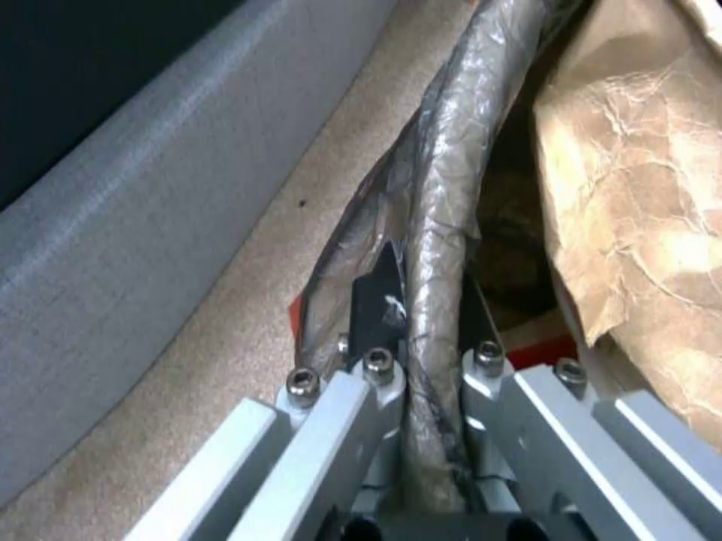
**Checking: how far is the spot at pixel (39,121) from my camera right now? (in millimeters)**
231 mm

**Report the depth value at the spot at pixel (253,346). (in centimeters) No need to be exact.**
39 cm

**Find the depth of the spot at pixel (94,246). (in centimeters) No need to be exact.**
26 cm

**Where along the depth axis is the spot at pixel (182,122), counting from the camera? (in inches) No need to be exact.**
11 in

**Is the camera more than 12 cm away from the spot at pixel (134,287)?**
yes

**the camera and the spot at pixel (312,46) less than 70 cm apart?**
yes

